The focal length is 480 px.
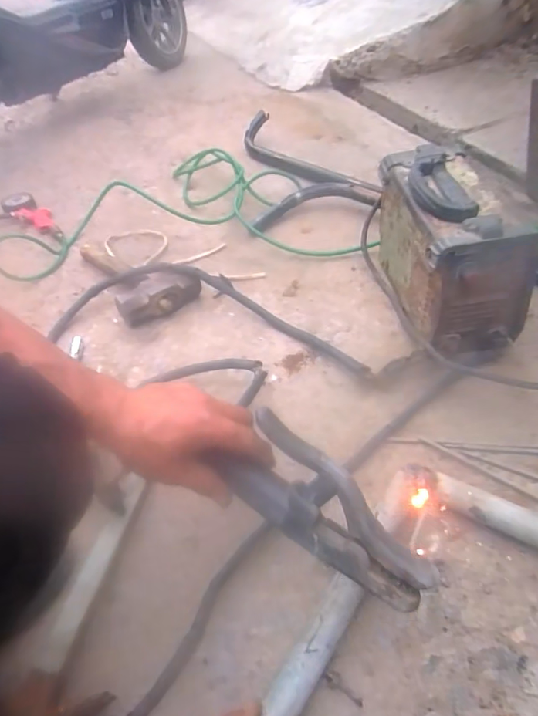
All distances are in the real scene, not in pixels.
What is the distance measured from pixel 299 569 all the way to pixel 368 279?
1.707 feet

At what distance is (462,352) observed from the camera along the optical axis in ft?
2.28

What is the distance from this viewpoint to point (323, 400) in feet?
2.21

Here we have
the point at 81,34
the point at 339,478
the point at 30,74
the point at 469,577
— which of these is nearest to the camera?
the point at 339,478

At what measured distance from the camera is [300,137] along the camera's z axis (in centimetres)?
136.3

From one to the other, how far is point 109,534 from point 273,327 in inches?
15.61

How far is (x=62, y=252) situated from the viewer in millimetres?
1033

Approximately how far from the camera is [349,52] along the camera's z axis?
1620 millimetres

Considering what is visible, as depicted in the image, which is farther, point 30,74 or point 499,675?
point 30,74

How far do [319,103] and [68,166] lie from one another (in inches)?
32.82

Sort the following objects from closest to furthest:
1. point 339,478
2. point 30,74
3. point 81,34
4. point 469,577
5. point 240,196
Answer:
point 339,478 → point 469,577 → point 240,196 → point 30,74 → point 81,34

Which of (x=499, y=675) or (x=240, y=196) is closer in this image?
(x=499, y=675)

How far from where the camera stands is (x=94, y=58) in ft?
4.78

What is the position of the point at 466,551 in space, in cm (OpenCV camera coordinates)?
(20.9, 20.4, 51.4)

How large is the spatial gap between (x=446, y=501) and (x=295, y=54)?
5.774ft

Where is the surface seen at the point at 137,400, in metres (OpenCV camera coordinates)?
(-0.113, 0.036, 0.412)

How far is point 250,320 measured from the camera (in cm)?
80.5

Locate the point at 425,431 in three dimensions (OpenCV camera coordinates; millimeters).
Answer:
(200, 94, 618)

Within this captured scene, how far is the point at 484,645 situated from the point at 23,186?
139.5 cm

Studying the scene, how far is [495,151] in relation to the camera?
1.20 m

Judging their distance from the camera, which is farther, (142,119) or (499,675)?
(142,119)

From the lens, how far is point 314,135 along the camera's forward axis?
1.35 meters

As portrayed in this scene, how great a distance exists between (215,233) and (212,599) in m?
0.74
